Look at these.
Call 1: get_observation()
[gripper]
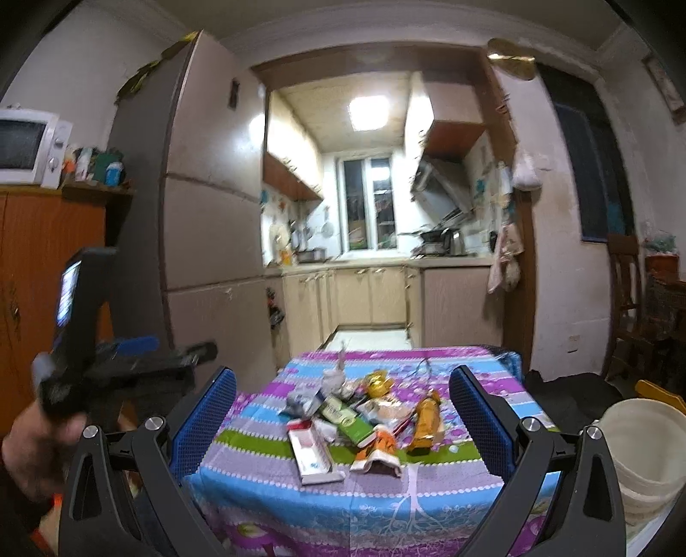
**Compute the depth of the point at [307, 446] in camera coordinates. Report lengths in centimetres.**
33.9 centimeters.

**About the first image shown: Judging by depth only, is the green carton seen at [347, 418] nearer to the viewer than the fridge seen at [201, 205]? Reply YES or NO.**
YES.

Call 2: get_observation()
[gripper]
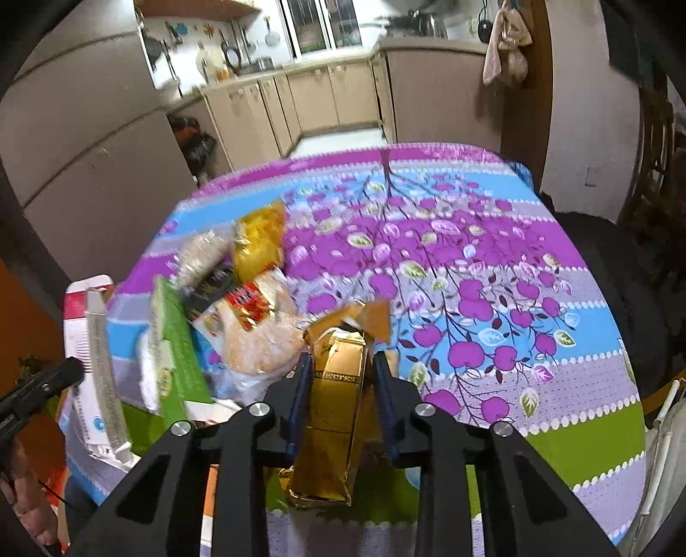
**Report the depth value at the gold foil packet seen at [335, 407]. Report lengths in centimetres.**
10.6 centimeters.

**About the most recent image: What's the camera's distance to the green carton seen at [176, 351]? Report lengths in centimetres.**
15.7 centimeters.

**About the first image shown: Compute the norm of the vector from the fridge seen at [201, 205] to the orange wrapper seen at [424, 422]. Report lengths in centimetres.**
81.3 centimeters.

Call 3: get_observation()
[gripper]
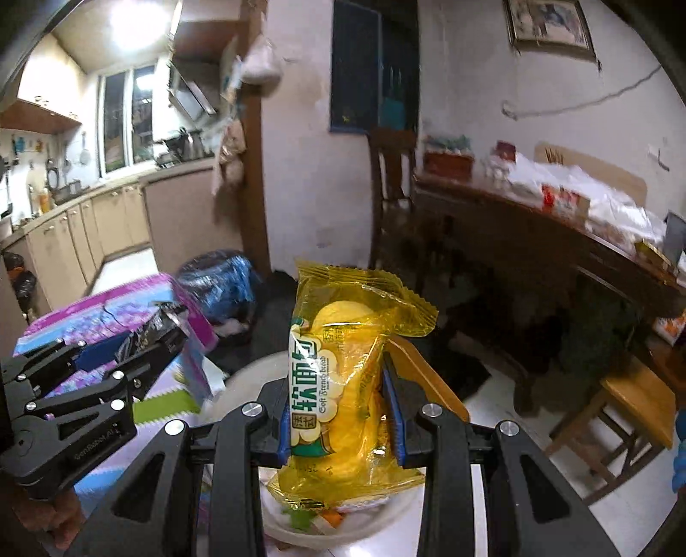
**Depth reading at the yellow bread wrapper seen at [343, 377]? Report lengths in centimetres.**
9.2 centimeters.

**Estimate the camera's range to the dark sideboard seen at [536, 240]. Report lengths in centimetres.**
36.8 centimeters.

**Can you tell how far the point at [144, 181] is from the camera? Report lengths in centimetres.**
95.3 centimeters.

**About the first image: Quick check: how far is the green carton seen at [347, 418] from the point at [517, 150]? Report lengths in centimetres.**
141.4 centimeters.

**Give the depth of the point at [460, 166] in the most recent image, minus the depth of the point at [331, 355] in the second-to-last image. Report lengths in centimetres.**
128.6 centimeters.

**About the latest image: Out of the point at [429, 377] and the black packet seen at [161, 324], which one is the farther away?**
The point at [429, 377].

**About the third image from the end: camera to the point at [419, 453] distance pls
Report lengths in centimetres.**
32.7 centimeters.

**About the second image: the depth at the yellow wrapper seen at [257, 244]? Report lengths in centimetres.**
20.7 centimeters.

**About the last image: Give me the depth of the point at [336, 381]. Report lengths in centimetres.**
9.0 centimeters.

